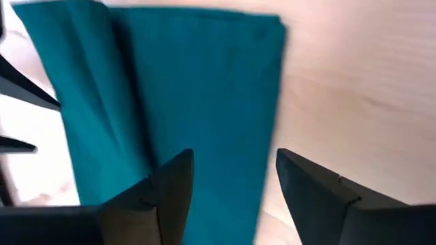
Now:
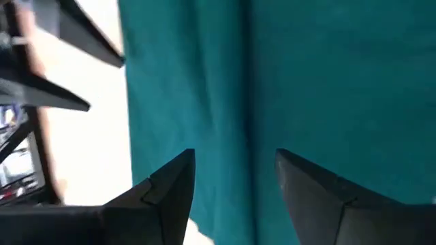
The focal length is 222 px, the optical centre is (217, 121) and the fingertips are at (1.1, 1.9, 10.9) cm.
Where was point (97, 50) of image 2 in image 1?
[33, 99]
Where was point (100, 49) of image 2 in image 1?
[35, 98]
